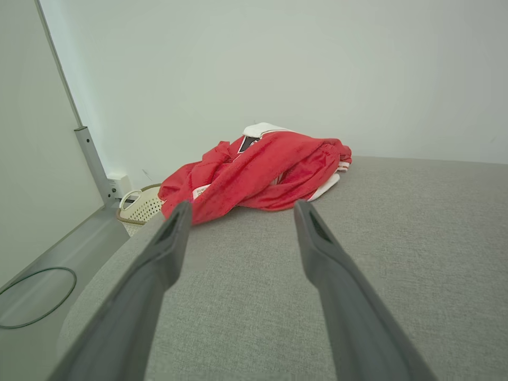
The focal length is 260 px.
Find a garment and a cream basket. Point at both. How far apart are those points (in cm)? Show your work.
Garment: at (266, 171), depth: about 34.1 cm
Cream basket: at (144, 205), depth: about 89.8 cm
Difference in the image plane: about 37.3 cm
Depth difference = 89.8 - 34.1 = 55.7 cm
Total distance = sqrt(difference in the image plane^2 + depth difference^2) = sqrt(37.3^2 + 55.7^2) = 67.0 cm
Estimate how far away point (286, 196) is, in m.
0.354
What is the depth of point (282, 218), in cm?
33.6
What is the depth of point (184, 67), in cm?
72.3
